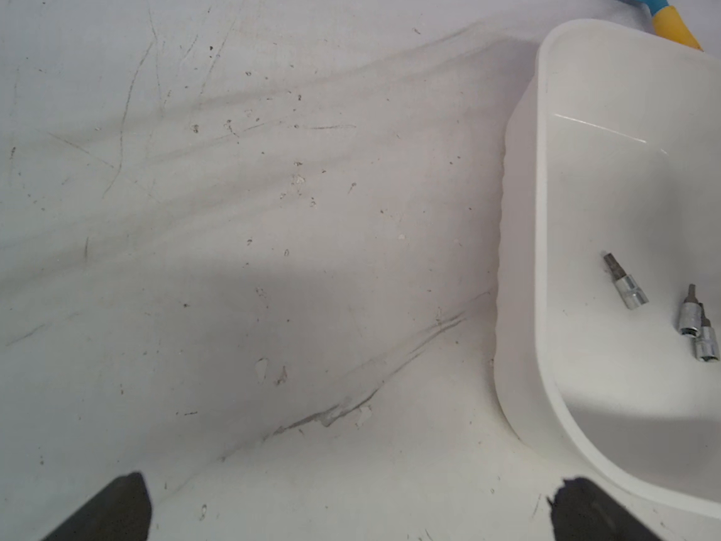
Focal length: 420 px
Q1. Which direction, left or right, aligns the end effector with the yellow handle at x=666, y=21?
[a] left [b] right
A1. b

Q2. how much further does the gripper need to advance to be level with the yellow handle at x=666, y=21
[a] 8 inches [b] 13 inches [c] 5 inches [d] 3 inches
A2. b

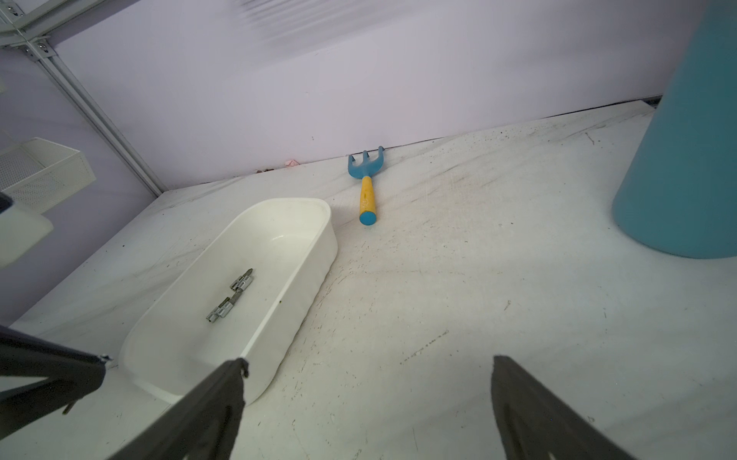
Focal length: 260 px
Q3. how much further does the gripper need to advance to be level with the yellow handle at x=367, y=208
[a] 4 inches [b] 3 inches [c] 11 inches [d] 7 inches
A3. c

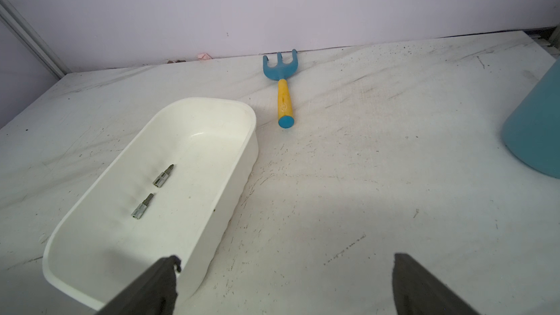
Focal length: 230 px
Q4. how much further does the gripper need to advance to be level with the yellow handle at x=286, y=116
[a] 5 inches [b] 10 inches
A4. b

